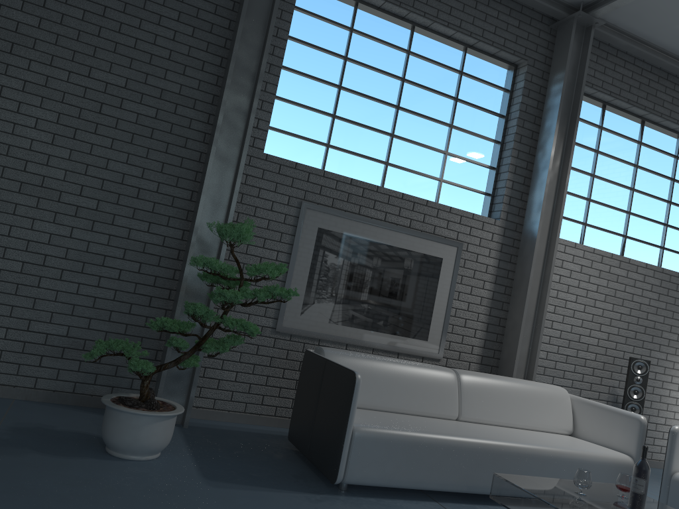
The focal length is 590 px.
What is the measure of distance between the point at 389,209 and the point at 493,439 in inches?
79.2

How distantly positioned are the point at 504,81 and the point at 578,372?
9.28ft

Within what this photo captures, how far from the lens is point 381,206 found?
478 centimetres

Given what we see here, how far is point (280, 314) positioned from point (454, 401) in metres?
1.41

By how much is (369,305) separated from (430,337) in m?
0.64

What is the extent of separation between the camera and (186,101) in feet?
13.7

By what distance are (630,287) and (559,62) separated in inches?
91.1

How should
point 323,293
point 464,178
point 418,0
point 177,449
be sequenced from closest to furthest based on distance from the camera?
point 177,449, point 323,293, point 418,0, point 464,178

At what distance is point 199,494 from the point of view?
2.76m

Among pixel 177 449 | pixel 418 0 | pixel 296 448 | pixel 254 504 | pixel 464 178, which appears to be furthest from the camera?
pixel 464 178

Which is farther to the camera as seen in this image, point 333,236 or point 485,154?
point 485,154

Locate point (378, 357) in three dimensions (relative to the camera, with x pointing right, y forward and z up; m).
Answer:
(0.27, 4.00, -0.70)

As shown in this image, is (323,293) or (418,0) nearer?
(323,293)

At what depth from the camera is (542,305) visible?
5065 millimetres

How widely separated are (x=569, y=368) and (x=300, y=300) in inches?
109

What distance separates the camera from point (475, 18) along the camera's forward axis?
512 cm

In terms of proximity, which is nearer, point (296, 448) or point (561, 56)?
point (296, 448)

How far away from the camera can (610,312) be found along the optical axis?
5710mm

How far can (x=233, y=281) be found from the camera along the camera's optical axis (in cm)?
314

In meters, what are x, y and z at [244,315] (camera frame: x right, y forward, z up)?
(-0.70, 4.35, -0.45)

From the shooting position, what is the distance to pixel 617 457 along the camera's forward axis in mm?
3909

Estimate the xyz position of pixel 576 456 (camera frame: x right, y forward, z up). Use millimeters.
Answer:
(1516, 3759, -1291)

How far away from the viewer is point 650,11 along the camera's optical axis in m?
5.09
